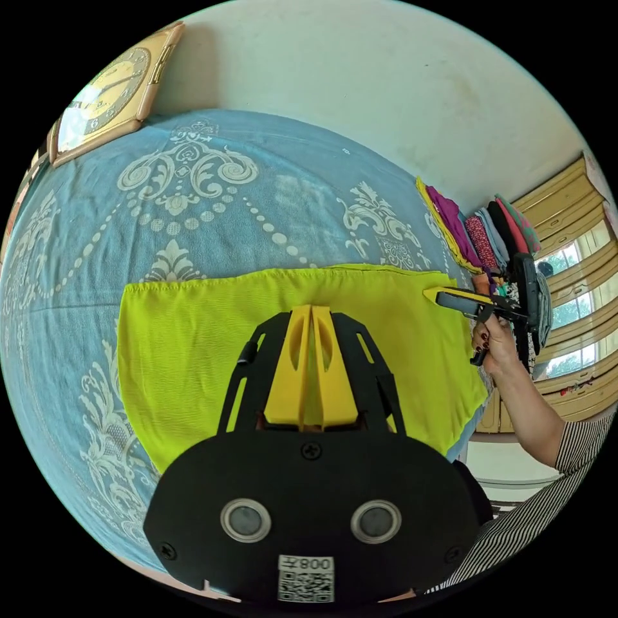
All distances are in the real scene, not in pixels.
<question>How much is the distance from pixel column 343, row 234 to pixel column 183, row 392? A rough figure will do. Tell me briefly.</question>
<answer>Estimated: 0.50 m.</answer>
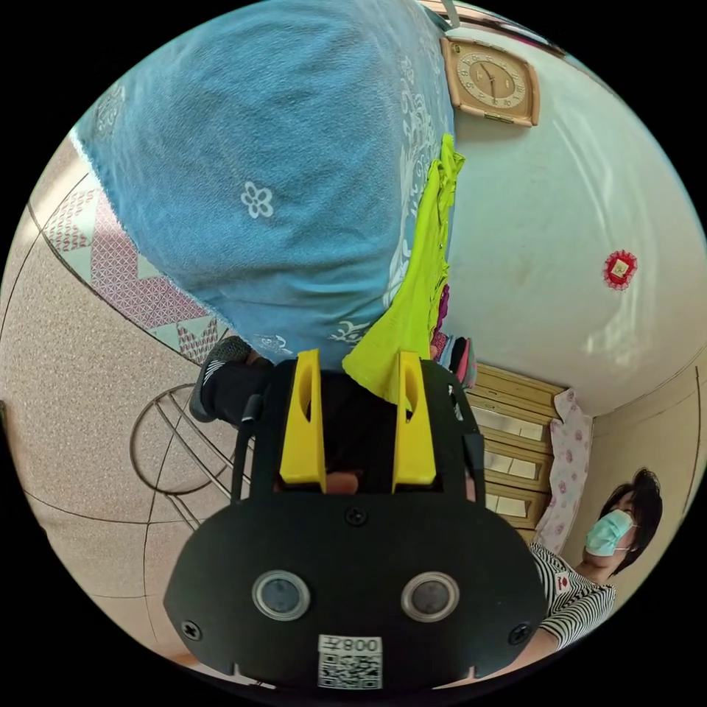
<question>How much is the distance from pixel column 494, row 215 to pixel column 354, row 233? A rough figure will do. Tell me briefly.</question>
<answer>Estimated: 1.87 m.</answer>
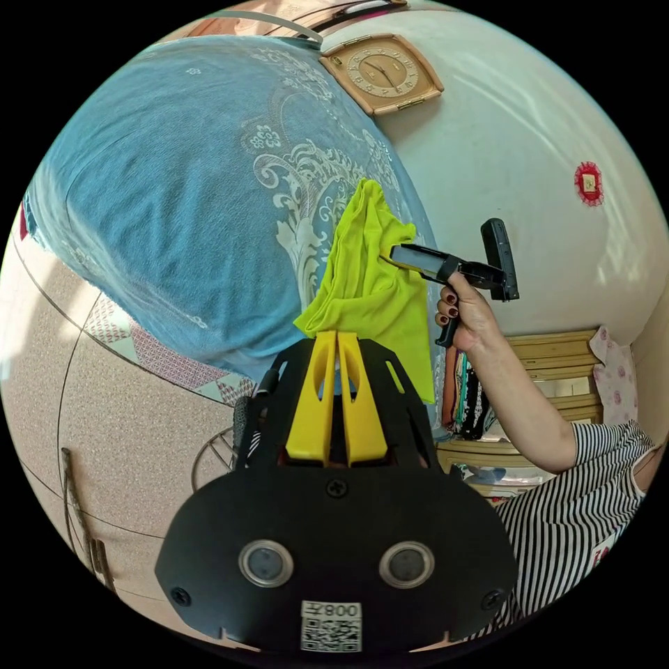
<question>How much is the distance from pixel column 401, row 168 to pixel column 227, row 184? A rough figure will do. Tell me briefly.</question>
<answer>Estimated: 1.48 m.</answer>
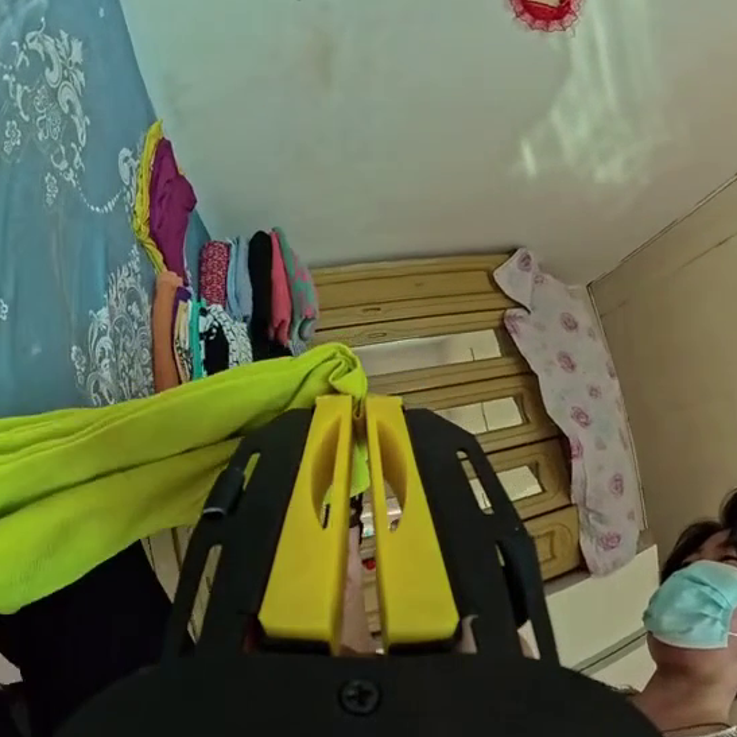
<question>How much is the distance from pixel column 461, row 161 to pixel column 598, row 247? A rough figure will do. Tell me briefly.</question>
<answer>Estimated: 2.25 m.</answer>
